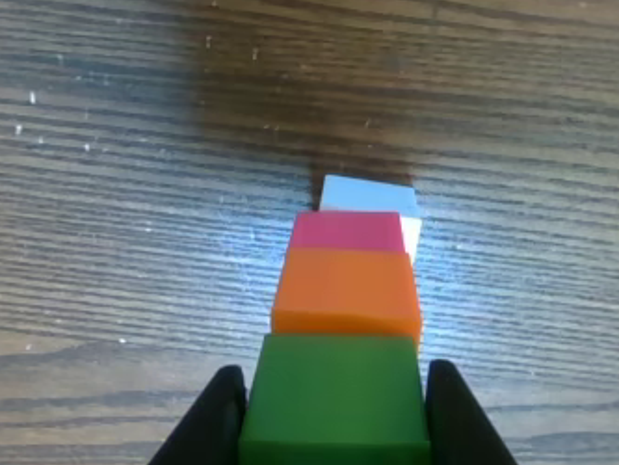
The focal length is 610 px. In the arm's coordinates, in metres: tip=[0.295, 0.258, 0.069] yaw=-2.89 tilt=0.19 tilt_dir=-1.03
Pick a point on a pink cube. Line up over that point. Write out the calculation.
Pink cube: at (352, 233)
Going straight down, the gripper lands at: (322, 403)
Error right in the image ≈ 0.003 m
Error up in the image ≈ 0.016 m
Image right, in the arm's axes = (cos(yaw), sin(yaw)) = (cos(-2.89), sin(-2.89)) = (-0.969, -0.249)
Image up, in the arm's axes = (-sin(yaw), cos(yaw)) = (0.249, -0.969)
Move = error right · image right + error up · image up = 0.003 · (-0.969, -0.249) + 0.016 · (0.249, -0.969) = (0.001, -0.016) m
Target = tip + move = (0.295, 0.258) + (0.001, -0.016) = (0.296, 0.242) m
Length of the move = √(0.001² + (-0.016)²) = 0.016 m
Lined up already (within 0.02 m)? 0.016 < 0.02, so yes
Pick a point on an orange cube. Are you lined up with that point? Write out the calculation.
Orange cube: at (348, 292)
Going straight down, the gripper lands at: (322, 403)
Error right in the image ≈ 0.003 m
Error up in the image ≈ 0.013 m
Image right, in the arm's axes = (cos(yaw), sin(yaw)) = (cos(-2.89), sin(-2.89)) = (-0.969, -0.249)
Image up, in the arm's axes = (-sin(yaw), cos(yaw)) = (0.249, -0.969)
Move = error right · image right + error up · image up = 0.003 · (-0.969, -0.249) + 0.013 · (0.249, -0.969) = (0.000, -0.013) m
Target = tip + move = (0.295, 0.258) + (0.000, -0.013) = (0.295, 0.245) m
Length of the move = √(0.000² + (-0.013)²) = 0.013 m
Lined up (within 0.02 m)? 0.013 < 0.02, so yes
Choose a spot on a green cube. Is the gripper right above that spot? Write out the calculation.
Green cube: at (337, 432)
Going straight down, the gripper lands at: (322, 403)
Error right in the image ≈ 0.003 m
Error up in the image ≈ 0.007 m, after correcting for the viewing angle (in raw pixels, the point is below the landing spot)
Image right, in the arm's axes = (cos(yaw), sin(yaw)) = (cos(-2.89), sin(-2.89)) = (-0.969, -0.249)
Image up, in the arm's axes = (-sin(yaw), cos(yaw)) = (0.249, -0.969)
Move = error right · image right + error up · image up = 0.003 · (-0.969, -0.249) + 0.007 · (0.249, -0.969) = (-0.001, -0.008) m
Target = tip + move = (0.295, 0.258) + (-0.001, -0.008) = (0.294, 0.250) m
Length of the move = √((-0.001)² + (-0.008)²) = 0.008 m
Lined up (within 0.02 m)? 0.008 < 0.02, so yes
